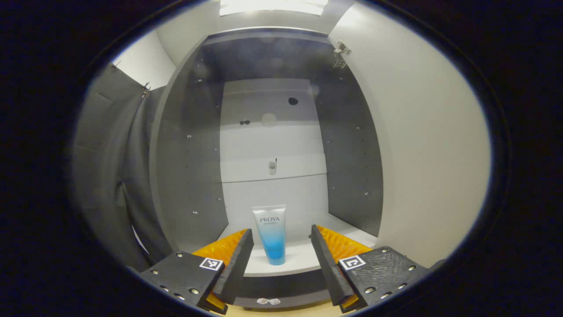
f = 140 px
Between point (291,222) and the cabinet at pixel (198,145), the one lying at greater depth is point (291,222).
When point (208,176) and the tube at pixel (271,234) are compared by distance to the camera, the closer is the tube at pixel (271,234).
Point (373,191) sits 24.9 cm from the camera.
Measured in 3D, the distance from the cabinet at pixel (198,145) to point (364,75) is 42.5 cm.
